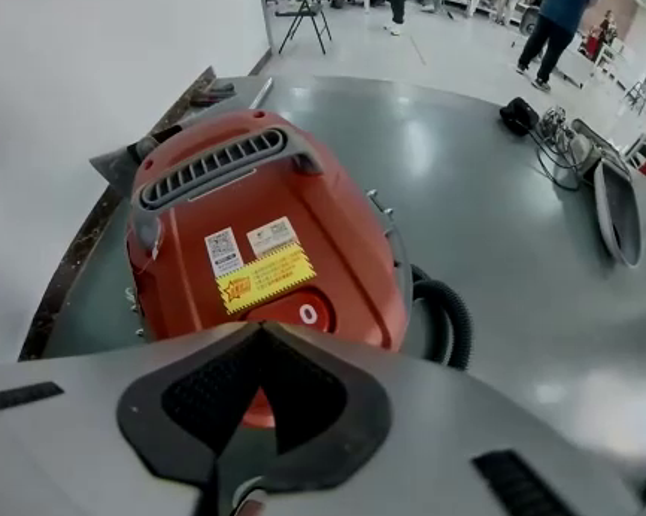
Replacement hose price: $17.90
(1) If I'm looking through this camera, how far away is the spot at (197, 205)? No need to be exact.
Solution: Approximately 6 inches.
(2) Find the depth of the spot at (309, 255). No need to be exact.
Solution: I'd estimate 6 inches.
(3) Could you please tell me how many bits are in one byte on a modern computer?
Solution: Eight bits
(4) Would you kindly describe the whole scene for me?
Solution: A red machine with a black hose and a yellow sticker sits on a shiny grey table, with dark gripper jaws in front of it. Some cables and a grey, hollow-looking object lie farther along the table on the right. In the background there are people standing on a pale floor and a dark folding chair or stool.
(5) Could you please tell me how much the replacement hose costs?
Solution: $17.90
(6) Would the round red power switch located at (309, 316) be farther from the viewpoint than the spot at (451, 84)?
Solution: Nope.
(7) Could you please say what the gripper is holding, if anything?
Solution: It doesn't appear to be holding anything.
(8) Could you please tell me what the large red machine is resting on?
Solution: The red machine is resting on a grey table.
